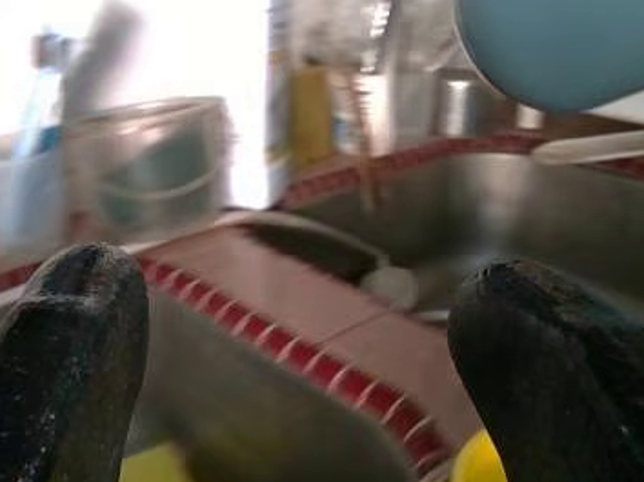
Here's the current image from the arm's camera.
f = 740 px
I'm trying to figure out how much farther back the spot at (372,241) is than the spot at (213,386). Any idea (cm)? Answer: 26.2 centimetres
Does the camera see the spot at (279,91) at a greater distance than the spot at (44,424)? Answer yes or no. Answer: yes
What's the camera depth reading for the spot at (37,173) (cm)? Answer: 49.0 centimetres
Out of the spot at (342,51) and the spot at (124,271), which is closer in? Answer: the spot at (124,271)
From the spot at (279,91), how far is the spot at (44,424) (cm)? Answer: 56.0 centimetres
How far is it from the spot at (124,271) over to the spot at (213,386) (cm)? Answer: 40.7 centimetres
